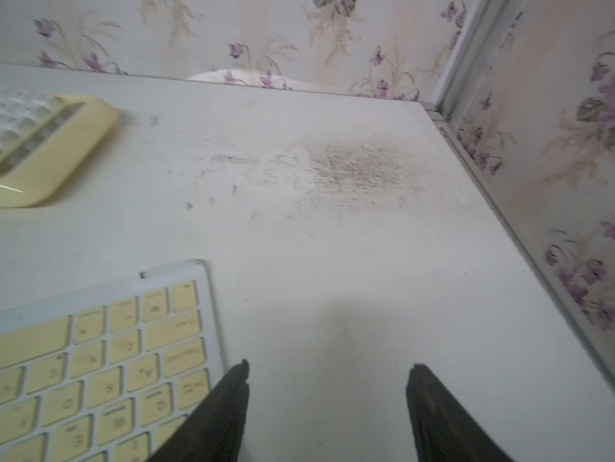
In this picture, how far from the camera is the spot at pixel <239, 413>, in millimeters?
90 millimeters
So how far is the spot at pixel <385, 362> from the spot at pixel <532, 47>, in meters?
0.380 meters
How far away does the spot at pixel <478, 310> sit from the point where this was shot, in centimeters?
19.1 centimeters
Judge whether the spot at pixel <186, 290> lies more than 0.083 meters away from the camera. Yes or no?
yes
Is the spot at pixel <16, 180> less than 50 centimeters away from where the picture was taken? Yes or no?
yes
